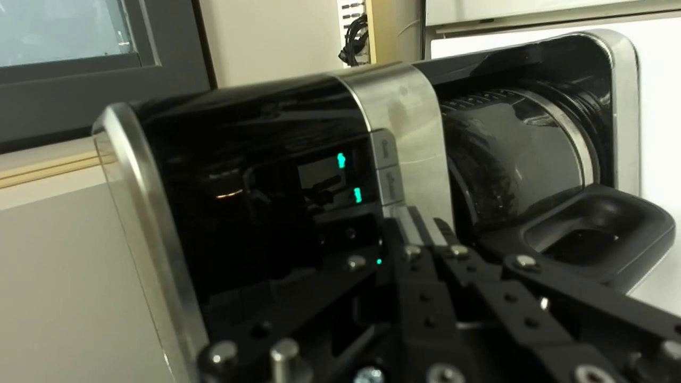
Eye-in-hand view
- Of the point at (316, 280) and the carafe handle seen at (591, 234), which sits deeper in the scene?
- I'd go with the carafe handle seen at (591, 234).
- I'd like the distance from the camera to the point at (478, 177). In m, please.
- About 0.25 meters.
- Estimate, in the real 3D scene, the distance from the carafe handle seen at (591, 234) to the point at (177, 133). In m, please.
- roughly 0.25 meters
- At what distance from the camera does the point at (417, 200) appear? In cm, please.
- About 18 centimeters from the camera.
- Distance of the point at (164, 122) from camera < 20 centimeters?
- Yes
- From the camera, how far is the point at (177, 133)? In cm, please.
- Looks like 13 centimeters.
